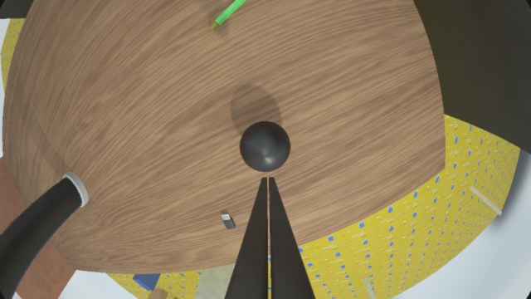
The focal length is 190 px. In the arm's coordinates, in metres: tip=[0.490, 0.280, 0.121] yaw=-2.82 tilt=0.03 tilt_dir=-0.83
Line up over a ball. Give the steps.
Ball: at (265, 146)
Spot straight below the gripper: (268, 151)
Error right in the image ≈ -0.004 m
Error up in the image ≈ 0.004 m
Image right, in the arm's axes = (cos(yaw), sin(yaw)) = (cos(-2.82), sin(-2.82)) = (-0.949, -0.316)
Image up, in the arm's axes = (-sin(yaw), cos(yaw)) = (0.316, -0.949)
Move = error right × image right + error up × image up = -0.004 × (-0.949, -0.316) + 0.004 × (0.316, -0.949) = (0.005, -0.003) m
Target = tip + move = (0.490, 0.280) + (0.005, -0.003) = (0.495, 0.277) m
Length of the move = √(0.005² + (-0.003)²) = 0.006 m
Lined up to begin with (within 0.02 m)? 0.006 < 0.02, so yes
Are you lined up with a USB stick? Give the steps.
USB stick: at (228, 221)
Spot straight below the gripper: (268, 151)
Error right in the image ≈ -0.065 m
Error up in the image ≈ -0.139 m
Image right, in the arm's axes = (cos(yaw), sin(yaw)) = (cos(-2.82), sin(-2.82)) = (-0.949, -0.316)
Image up, in the arm's axes = (-sin(yaw), cos(yaw)) = (0.316, -0.949)
Move = error right × image right + error up × image up = -0.065 × (-0.949, -0.316) + (-0.139) × (0.316, -0.949) = (0.018, 0.152) m
Target = tip + move = (0.490, 0.280) + (0.018, 0.152) = (0.508, 0.432) m
Length of the move = √(0.018² + 0.152²) = 0.153 m
Lined up (within 0.02 m)? 0.153 ≥ 0.02, so no
